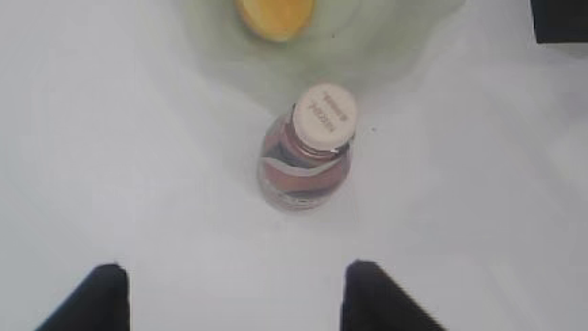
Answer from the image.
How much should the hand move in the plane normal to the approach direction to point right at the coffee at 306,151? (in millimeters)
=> right 40 mm, then down 60 mm
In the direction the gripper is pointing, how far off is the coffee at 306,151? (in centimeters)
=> 22.1 cm
